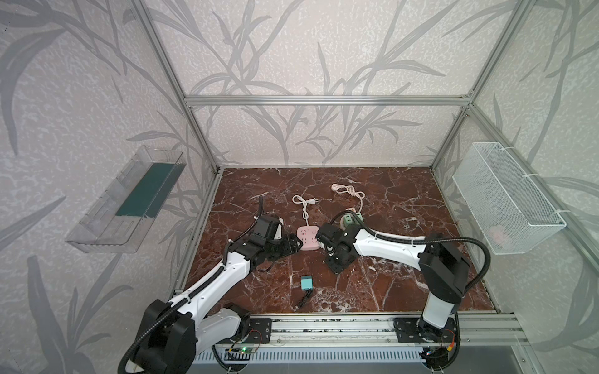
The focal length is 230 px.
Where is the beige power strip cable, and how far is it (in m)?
(338, 188), 1.126 m
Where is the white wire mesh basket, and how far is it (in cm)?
(518, 223), 62.6 cm
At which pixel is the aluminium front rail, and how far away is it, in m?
(480, 330), 0.769 m
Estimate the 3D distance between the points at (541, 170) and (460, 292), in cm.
52.6
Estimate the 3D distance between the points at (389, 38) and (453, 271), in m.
0.78
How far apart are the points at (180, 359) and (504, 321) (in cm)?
97.8
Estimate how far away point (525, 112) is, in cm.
75.0
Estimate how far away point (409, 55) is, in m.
0.86
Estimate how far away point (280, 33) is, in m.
0.80
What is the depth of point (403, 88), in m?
0.96
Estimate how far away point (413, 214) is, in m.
1.05
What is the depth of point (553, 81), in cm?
66.2
